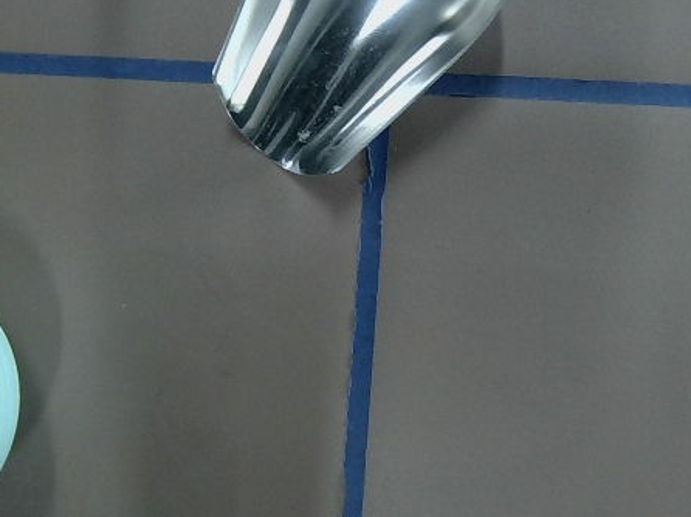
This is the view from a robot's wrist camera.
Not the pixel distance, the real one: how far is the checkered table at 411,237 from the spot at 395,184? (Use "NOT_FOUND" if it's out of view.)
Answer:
NOT_FOUND
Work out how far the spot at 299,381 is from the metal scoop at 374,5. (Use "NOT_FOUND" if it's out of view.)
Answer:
roughly 169 millimeters
